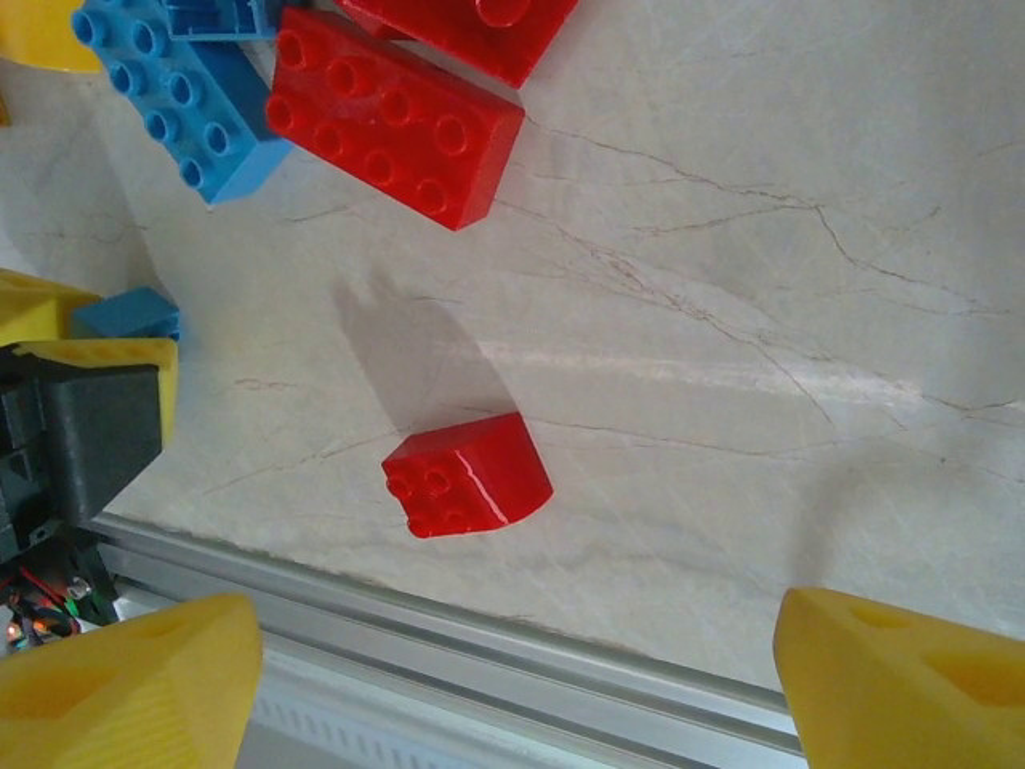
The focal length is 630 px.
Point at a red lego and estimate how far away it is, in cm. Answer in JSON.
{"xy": [500, 36], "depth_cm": 14.0}
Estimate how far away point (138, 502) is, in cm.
32.3
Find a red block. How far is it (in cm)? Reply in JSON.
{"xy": [465, 479], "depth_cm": 20.0}
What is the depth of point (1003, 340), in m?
0.14
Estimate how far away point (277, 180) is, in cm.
20.3
